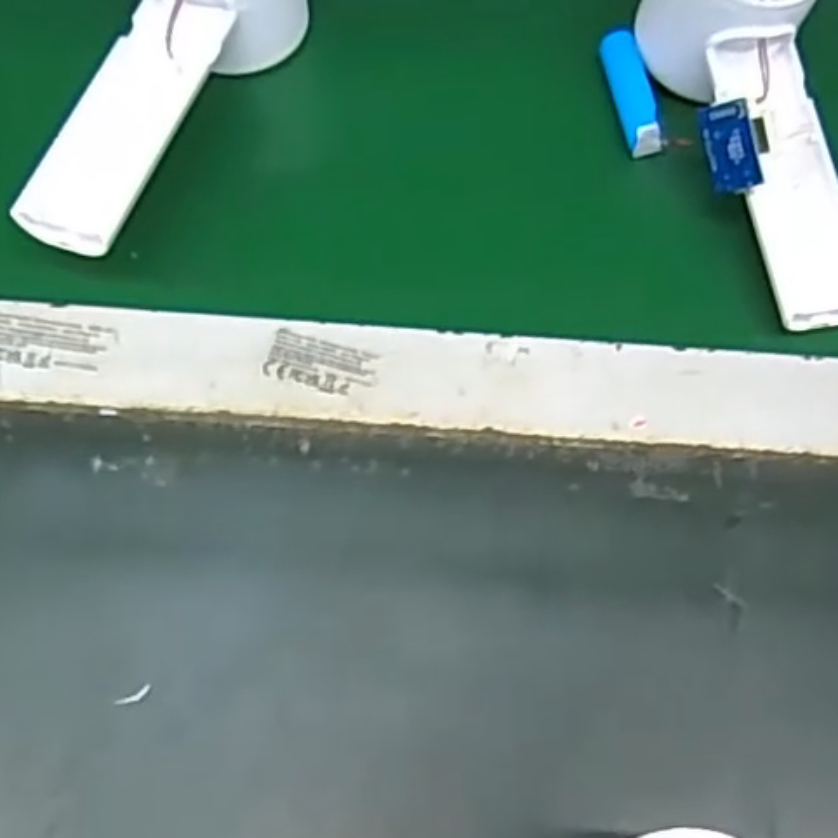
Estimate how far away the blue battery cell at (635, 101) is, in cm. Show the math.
Opposite edges: (614, 30), (651, 156)
Actual size ≈ 5.0 cm
Apparent size = √((651 - 614)² + (156 - 30)²) = 131 px
Focal length ≈ 1000 px
Distance from the camera = focal length × actual size / apparent size = 1000 × 5.0 / 131 = 38.2 cm
